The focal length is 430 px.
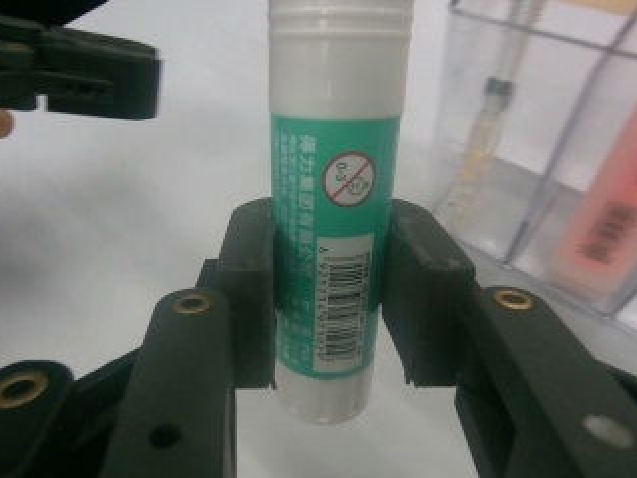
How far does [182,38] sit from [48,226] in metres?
0.187

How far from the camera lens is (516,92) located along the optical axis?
129mm

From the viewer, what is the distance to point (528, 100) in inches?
5.07

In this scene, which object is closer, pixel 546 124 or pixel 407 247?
pixel 407 247

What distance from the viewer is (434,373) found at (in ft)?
0.273

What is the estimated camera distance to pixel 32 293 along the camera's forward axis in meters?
0.202

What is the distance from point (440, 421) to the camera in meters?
0.156

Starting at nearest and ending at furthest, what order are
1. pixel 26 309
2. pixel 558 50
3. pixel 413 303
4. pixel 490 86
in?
pixel 413 303 < pixel 558 50 < pixel 490 86 < pixel 26 309

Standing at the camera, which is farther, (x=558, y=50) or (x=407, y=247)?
(x=558, y=50)

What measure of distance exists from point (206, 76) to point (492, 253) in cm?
22.3

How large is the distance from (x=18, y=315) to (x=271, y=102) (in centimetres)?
18.2

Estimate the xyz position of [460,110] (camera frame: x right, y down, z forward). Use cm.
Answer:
(4.8, -4.3, 14.7)

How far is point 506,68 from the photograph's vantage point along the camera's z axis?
0.413 feet

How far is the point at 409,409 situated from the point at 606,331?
0.082 metres

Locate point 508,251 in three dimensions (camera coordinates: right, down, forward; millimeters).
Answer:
(78, 5, 183)

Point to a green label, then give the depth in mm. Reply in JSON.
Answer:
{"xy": [333, 188], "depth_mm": 85}

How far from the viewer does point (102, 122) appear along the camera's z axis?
0.279 m

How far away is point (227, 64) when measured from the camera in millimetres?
305
